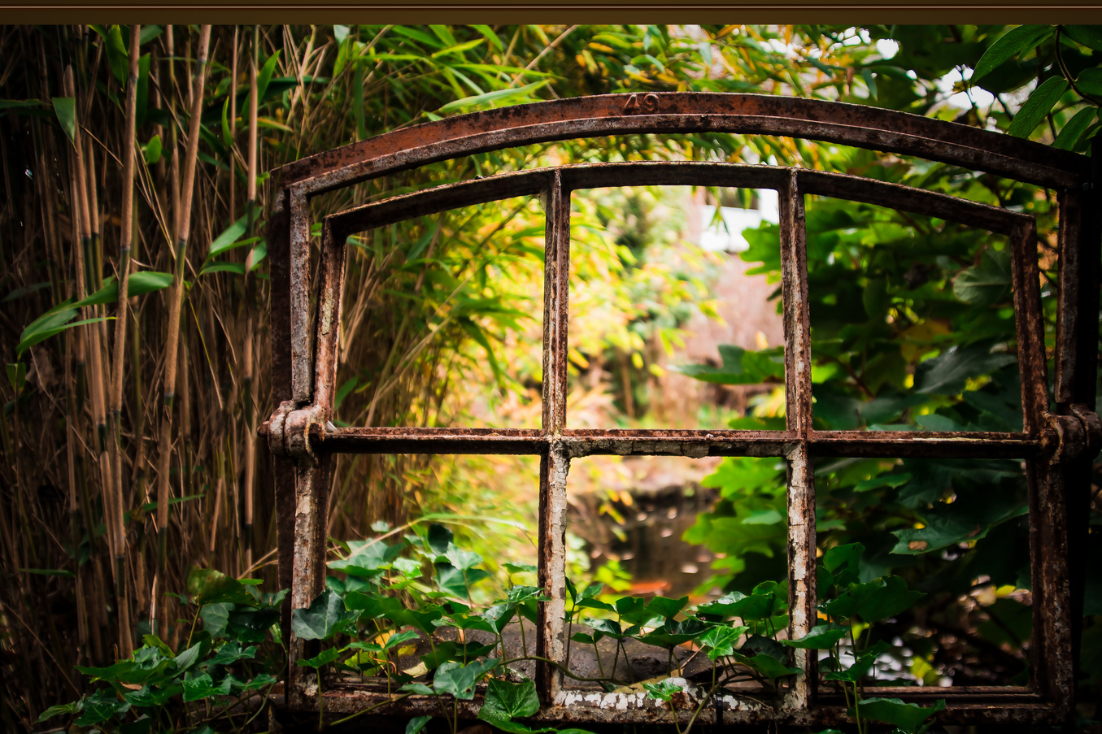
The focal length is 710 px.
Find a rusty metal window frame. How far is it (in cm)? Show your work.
Location: (694, 112)
Endpoints: (275, 326), (1088, 403)
Size in the image = sqrt((1088 - 275)^2 + (403 - 326)^2) = 817 px
Real size: about 80.3 cm
Depth = focal length * real size / size in the image = 710 * 80.3 / 817 = 69.8 cm
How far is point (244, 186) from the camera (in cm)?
87.2
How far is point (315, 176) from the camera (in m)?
0.732
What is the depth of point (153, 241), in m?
0.853
